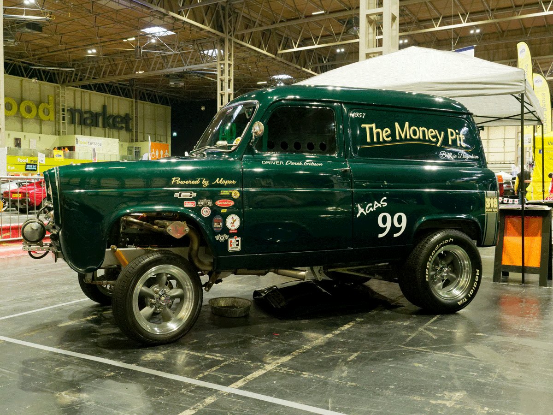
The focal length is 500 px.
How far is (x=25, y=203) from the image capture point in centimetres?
1756

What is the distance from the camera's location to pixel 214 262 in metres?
4.36

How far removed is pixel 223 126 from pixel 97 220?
1.60m

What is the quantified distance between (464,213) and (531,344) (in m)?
1.54

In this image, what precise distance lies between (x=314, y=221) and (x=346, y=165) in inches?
25.2

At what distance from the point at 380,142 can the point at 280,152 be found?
1.11m

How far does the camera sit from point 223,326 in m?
4.86

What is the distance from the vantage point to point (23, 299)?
597cm

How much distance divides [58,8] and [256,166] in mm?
22834

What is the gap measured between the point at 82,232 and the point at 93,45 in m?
28.6

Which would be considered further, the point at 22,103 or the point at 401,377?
the point at 22,103

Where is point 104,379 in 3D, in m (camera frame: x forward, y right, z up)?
(3.52, -1.21, -1.21)

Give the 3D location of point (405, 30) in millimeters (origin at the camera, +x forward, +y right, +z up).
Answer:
(26188, 6806, 9306)

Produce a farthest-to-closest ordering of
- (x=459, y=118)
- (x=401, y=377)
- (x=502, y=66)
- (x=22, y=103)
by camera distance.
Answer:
(x=22, y=103)
(x=502, y=66)
(x=459, y=118)
(x=401, y=377)

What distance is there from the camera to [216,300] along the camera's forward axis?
5.46 meters

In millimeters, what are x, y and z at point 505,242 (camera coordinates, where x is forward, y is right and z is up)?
(7199, 3312, -510)

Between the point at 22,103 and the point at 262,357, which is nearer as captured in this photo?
the point at 262,357

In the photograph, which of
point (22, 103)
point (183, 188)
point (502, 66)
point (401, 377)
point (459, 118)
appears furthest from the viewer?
point (22, 103)

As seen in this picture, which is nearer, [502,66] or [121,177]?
[121,177]

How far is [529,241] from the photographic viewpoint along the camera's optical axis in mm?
7129

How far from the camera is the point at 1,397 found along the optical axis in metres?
3.21

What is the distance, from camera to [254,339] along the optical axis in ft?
14.5

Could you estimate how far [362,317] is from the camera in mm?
5156
